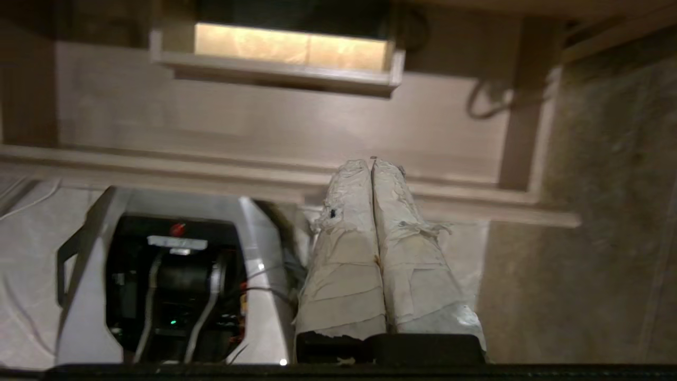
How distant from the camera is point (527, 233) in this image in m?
0.820

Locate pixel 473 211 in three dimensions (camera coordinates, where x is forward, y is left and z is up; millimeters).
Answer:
(538, -211, -33)

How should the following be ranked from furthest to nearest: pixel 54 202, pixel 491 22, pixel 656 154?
pixel 54 202 → pixel 491 22 → pixel 656 154

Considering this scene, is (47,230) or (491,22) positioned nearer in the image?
(491,22)

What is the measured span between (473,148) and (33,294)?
1.341m

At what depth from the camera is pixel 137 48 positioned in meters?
0.686

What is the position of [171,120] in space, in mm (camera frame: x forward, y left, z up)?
(711, 354, 147)

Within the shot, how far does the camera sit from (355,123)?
0.704 m

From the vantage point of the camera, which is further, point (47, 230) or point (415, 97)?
point (47, 230)

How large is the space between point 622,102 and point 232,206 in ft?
2.449

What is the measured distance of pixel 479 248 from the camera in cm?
87.9

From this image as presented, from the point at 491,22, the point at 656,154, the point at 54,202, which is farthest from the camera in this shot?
the point at 54,202

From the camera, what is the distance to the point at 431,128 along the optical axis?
2.288ft

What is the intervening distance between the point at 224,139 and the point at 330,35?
311 mm

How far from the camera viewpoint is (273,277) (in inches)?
30.39

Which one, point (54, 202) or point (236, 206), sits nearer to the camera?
point (236, 206)

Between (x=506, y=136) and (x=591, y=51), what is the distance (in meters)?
0.192

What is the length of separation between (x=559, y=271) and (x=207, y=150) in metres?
0.775

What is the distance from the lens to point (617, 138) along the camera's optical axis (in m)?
0.551

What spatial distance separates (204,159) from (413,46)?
0.489m

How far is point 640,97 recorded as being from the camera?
512 millimetres

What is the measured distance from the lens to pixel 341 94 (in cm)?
69.6

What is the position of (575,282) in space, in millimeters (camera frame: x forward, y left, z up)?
(647, -451, -175)
